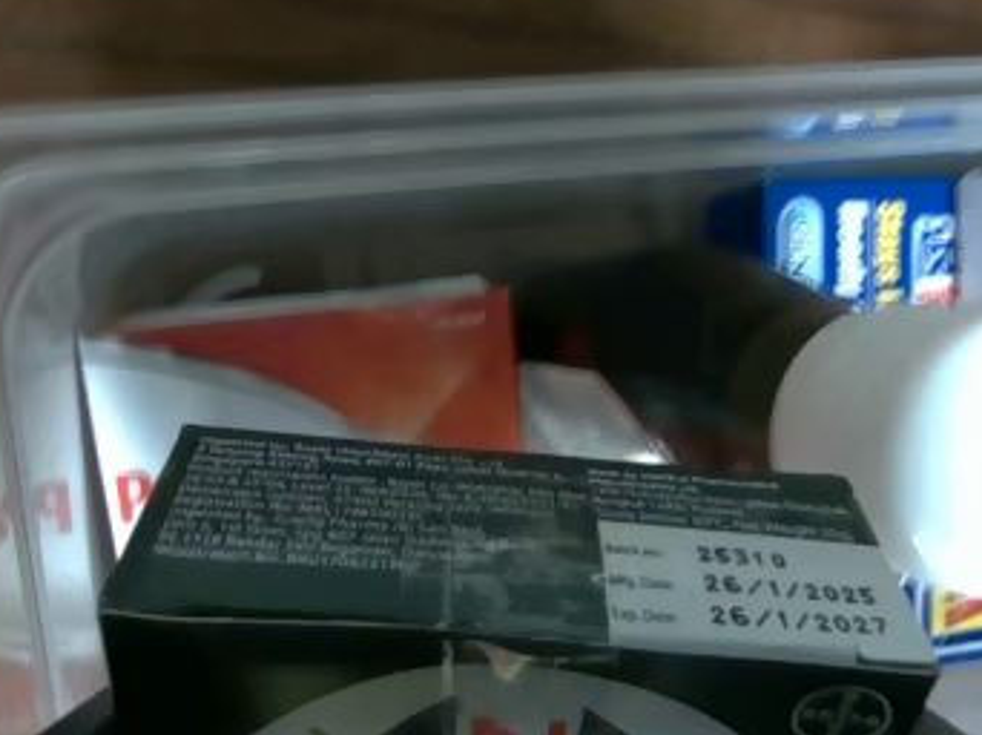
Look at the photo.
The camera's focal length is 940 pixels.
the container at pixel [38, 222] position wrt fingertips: 7.8 cm left, then 2.4 cm up, then 9.4 cm forward
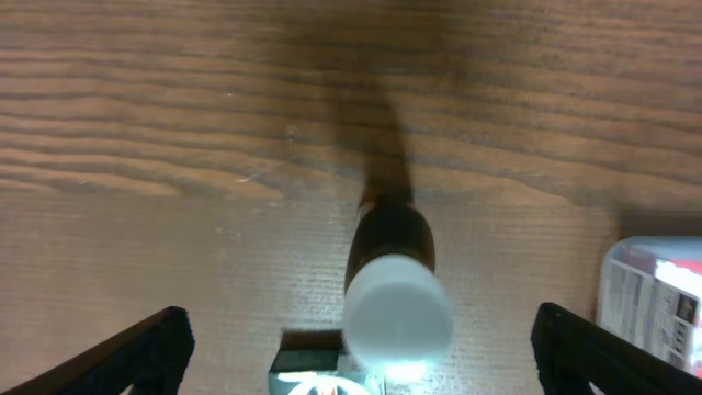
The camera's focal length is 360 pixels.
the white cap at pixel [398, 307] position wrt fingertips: 1.3 cm right, then 0.8 cm up, then 0.2 cm back
